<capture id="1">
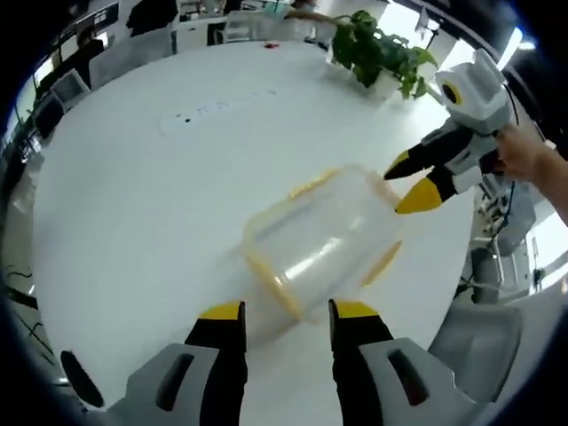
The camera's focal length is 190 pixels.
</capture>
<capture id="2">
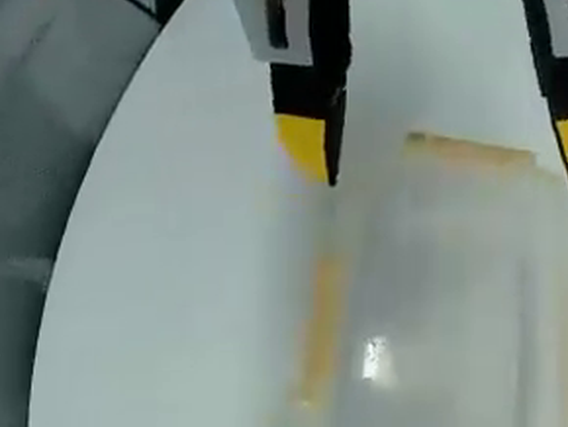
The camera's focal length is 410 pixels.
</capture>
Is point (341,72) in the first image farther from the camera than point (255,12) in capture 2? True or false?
True.
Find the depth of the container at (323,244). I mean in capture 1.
Approximately 0.237 meters.
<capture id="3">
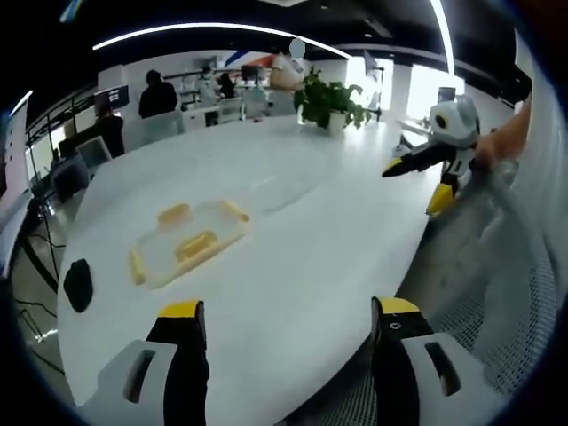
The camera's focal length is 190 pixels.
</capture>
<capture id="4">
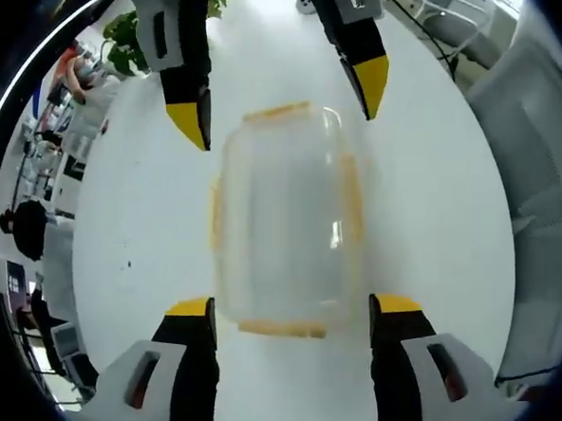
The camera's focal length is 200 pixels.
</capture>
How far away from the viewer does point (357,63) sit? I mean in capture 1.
Approximately 0.421 meters.
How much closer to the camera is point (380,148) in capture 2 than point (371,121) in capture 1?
0.151 meters.
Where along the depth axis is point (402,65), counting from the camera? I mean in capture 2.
Approximately 0.295 meters.
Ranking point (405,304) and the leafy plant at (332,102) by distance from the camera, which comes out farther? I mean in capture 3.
The leafy plant at (332,102).
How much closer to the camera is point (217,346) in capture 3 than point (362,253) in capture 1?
0.100 meters.
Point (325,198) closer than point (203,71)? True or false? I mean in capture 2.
True.
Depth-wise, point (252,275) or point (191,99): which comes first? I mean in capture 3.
Point (252,275).
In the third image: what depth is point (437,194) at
Approximately 0.185 meters.
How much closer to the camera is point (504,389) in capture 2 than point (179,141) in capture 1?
0.079 meters.
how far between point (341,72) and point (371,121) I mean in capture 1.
Approximately 0.357 meters.
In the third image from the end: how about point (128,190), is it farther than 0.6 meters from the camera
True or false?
False.
